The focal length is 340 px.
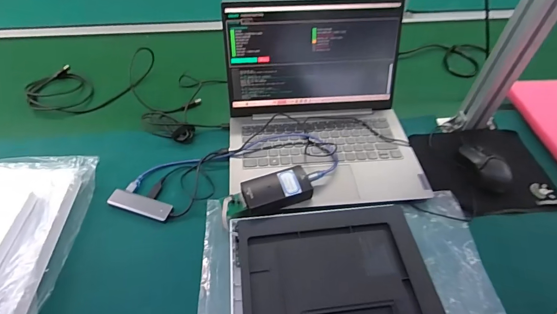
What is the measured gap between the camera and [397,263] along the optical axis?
45.7 cm

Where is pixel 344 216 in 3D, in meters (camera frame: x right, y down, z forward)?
(0.099, 0.089, 0.508)

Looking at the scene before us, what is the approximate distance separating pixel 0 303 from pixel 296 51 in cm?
56.8

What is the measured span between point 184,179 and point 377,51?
426 mm

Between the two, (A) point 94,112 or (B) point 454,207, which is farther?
(A) point 94,112

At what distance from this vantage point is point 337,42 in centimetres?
62.8

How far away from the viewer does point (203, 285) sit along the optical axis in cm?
46.5

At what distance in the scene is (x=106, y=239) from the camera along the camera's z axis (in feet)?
1.631

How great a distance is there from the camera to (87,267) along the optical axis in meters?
0.472

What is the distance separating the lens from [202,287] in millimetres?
463

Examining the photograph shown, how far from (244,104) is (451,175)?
1.296 ft

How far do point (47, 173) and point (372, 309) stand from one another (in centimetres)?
52.0

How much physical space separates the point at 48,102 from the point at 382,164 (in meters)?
0.692

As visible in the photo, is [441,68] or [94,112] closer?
[94,112]

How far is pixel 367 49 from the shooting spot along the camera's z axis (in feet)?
2.100

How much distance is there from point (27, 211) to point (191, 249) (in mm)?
234

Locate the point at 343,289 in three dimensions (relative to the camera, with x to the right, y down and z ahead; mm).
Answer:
(83, 169, 436)

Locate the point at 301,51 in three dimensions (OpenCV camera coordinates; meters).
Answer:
(0.042, -0.197, 0.629)

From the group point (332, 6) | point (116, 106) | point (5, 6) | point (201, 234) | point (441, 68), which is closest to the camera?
point (201, 234)

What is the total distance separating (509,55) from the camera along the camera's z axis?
0.541 metres

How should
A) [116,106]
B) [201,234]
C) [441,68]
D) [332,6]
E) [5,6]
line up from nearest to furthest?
1. [201,234]
2. [332,6]
3. [116,106]
4. [441,68]
5. [5,6]

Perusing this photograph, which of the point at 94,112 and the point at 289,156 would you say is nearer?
the point at 289,156

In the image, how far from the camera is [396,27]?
0.620m
